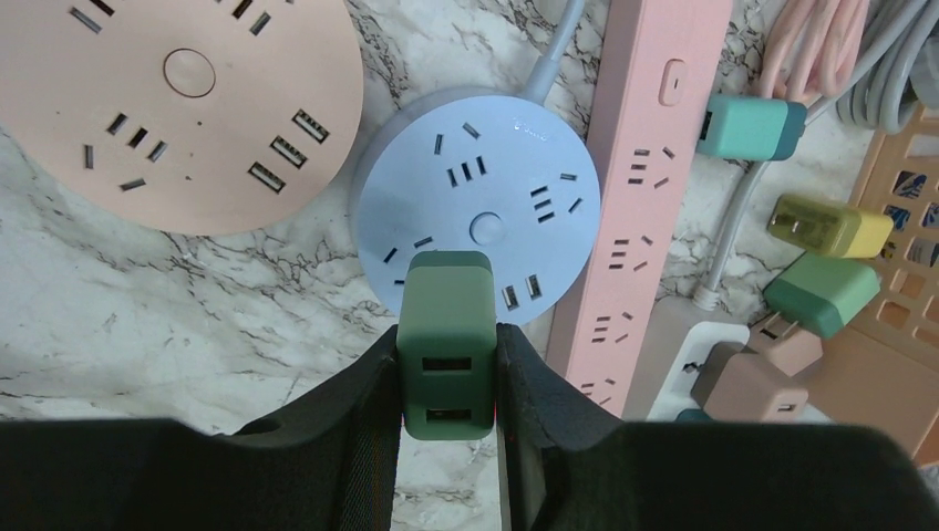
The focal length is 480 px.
If you packed items into a bag while scanning the picture left to right, would the round pale-pink socket hub at pixel (x=176, y=112) go in after the round pale-blue plastic socket hub at pixel (x=498, y=165)?
No
If the camera were centred on the round pale-pink socket hub at pixel (x=176, y=112) and should pan to centre the dark green cube-shaped charger plug at pixel (x=444, y=315), which pan direction would be an error, right or left?
Left
If the photo is revealed on screen with a downward wipe, which of the dark green cube-shaped charger plug at pixel (x=444, y=315) or the long pink power strip at pixel (x=648, y=188) shows up first?
The long pink power strip
If the arm picks up objects in order from the left of the image to the right, which does it grab first, the dark green cube-shaped charger plug at pixel (x=444, y=315) or the long pink power strip at pixel (x=648, y=188)?
The dark green cube-shaped charger plug
